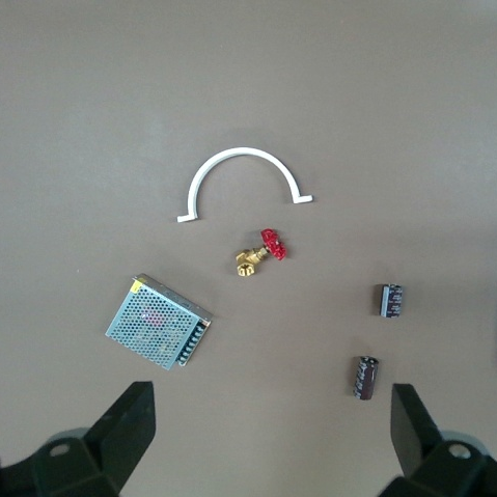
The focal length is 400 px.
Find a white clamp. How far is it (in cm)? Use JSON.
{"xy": [243, 150], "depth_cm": 58.2}
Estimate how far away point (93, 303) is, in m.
0.625
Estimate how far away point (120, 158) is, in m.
0.596
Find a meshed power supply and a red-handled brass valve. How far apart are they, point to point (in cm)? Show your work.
Meshed power supply: at (157, 324), depth ≈ 59.8 cm
Red-handled brass valve: at (249, 258), depth ≈ 58.8 cm
Difference in the image plane ≈ 17.0 cm
Depth difference = 59.8 - 58.8 = 1.0 cm
Straight-line distance = √(difference in the image plane² + depth difference²) = √(17.0² + 1.0²) = 17.0 cm
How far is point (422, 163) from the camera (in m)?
0.602
